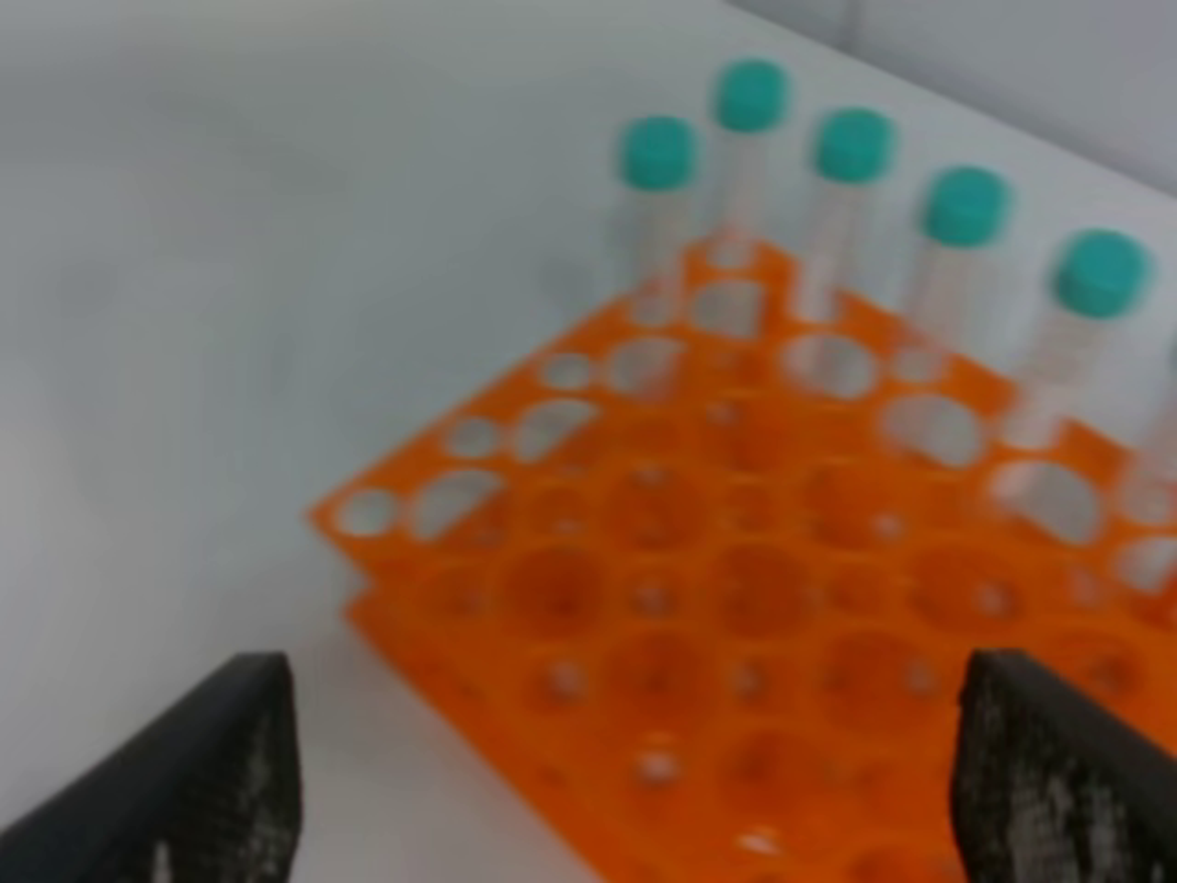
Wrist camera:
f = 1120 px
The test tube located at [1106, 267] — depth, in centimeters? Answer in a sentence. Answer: The range from the camera to the test tube located at [1106, 267] is 26.8 centimeters.
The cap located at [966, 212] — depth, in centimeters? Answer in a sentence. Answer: The range from the camera to the cap located at [966, 212] is 27.9 centimeters.
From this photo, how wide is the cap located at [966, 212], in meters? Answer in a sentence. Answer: The span of the cap located at [966, 212] from edge to edge is 0.019 meters.
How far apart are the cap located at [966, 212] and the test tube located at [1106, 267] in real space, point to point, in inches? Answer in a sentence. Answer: The estimated distance from the test tube located at [1106, 267] to the cap located at [966, 212] is 1.4 inches.
